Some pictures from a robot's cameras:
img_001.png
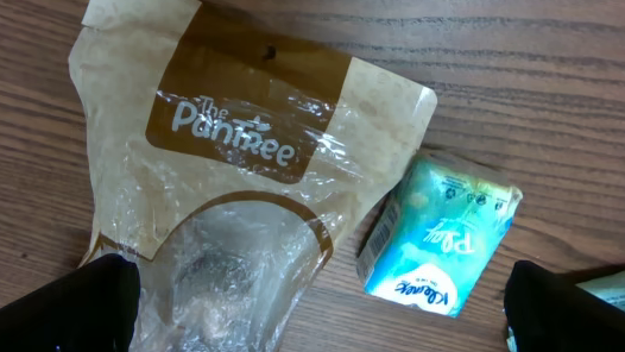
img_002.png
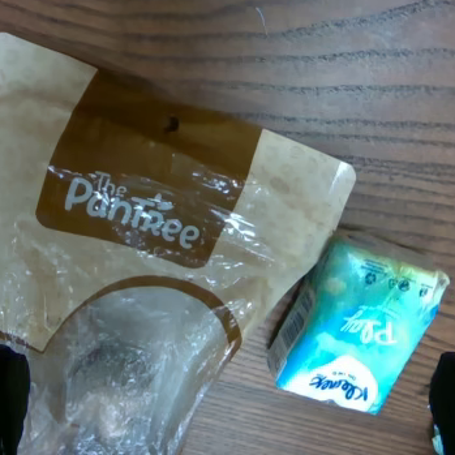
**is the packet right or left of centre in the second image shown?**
right

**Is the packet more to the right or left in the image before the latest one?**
right

